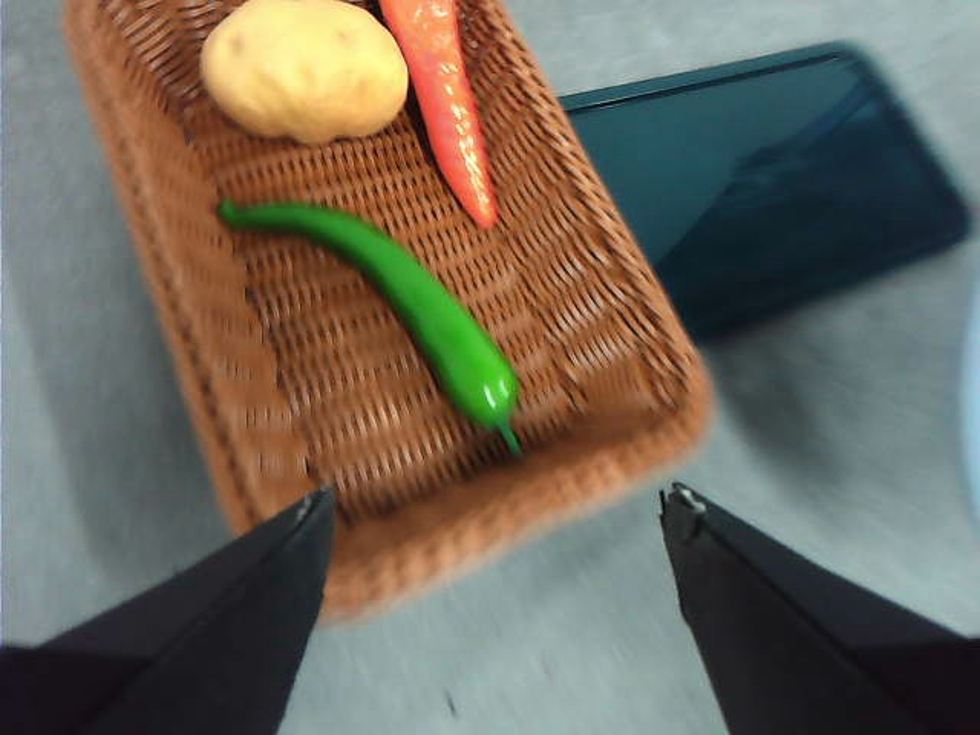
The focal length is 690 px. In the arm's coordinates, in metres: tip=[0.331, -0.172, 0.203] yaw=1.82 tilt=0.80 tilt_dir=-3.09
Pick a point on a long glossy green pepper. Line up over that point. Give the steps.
Long glossy green pepper: at (478, 378)
Where the gripper would land: (417, 605)
Gap right in the picture ~ 0.018 m
Gap up in the picture ~ 0.086 m
Picture right, in the arm's axes = (cos(yaw), sin(yaw)) = (cos(1.82), sin(1.82)) = (-0.247, 0.969)
Picture up, in the arm's axes = (-sin(yaw), cos(yaw)) = (-0.969, -0.247)
Move = gap right * picture right + gap up * picture up = 0.018 * (-0.247, 0.969) + 0.086 * (-0.969, -0.247) = (-0.088, -0.004) m
New position = tip + move = (0.331, -0.172) + (-0.088, -0.004) = (0.243, -0.176) m
Length of the move = sqrt((-0.088)**2 + (-0.004)**2) = 0.088 m
Lined up before the move (within 0.02 m)? 0.088 >= 0.02, so no
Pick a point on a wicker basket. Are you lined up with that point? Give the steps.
Wicker basket: at (311, 391)
Where the gripper would land: (417, 605)
Gap right in the picture ~ -0.052 m
Gap up in the picture ~ 0.088 m
Picture right, in the arm's axes = (cos(yaw), sin(yaw)) = (cos(1.82), sin(1.82)) = (-0.247, 0.969)
Picture up, in the arm's axes = (-sin(yaw), cos(yaw)) = (-0.969, -0.247)
Move = gap right * picture right + gap up * picture up = -0.052 * (-0.247, 0.969) + 0.088 * (-0.969, -0.247) = (-0.072, -0.072) m
New position = tip + move = (0.331, -0.172) + (-0.072, -0.072) = (0.259, -0.244) m
Length of the move = sqrt((-0.072)**2 + (-0.072)**2) = 0.102 m
Lined up (within 0.02 m)? 0.102 >= 0.02, so no
